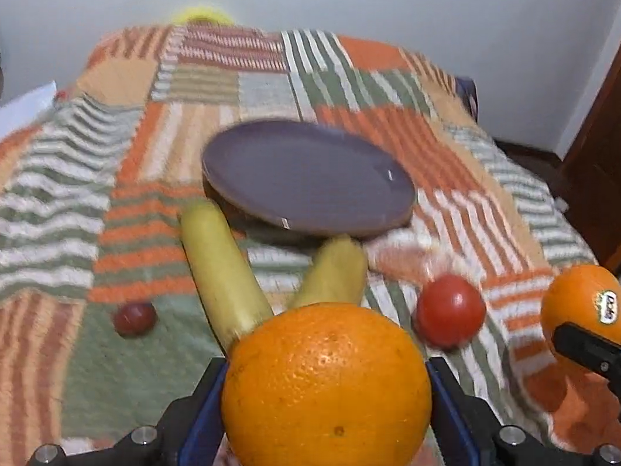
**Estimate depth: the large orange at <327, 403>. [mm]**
84 millimeters

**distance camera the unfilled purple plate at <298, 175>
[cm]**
31.9 centimeters

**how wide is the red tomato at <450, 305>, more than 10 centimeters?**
no

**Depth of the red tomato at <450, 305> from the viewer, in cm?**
21.4 centimeters

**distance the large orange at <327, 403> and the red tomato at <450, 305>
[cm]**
15.1 centimeters

